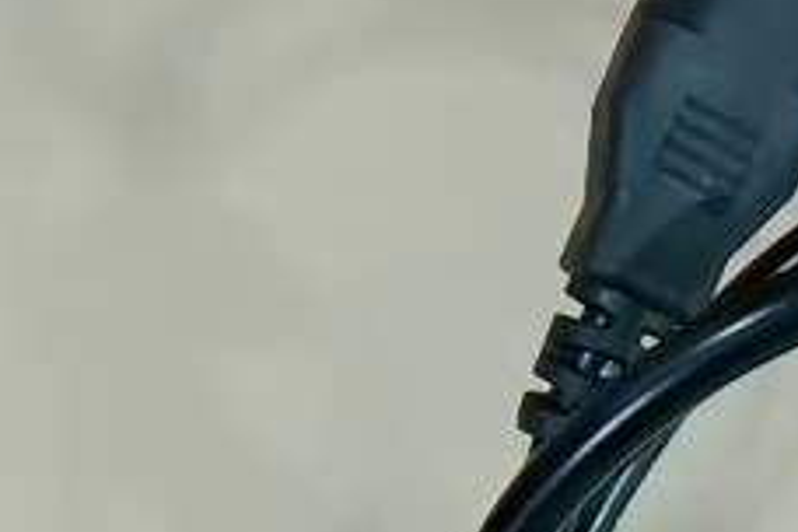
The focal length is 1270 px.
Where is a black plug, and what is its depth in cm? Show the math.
Location: (715, 92)
Endpoints: (589, 140), (771, 214)
Span in the image = √((771 − 589)² + (214 − 140)²) = 196 px
Actual span ≈ 2.0 cm
Depth = focal length × actual span ÷ span in the image = 1270 × 2.0 ÷ 196 = 13.0 cm
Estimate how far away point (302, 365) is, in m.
0.31
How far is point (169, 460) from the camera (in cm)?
31.6
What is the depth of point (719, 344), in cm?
12.3
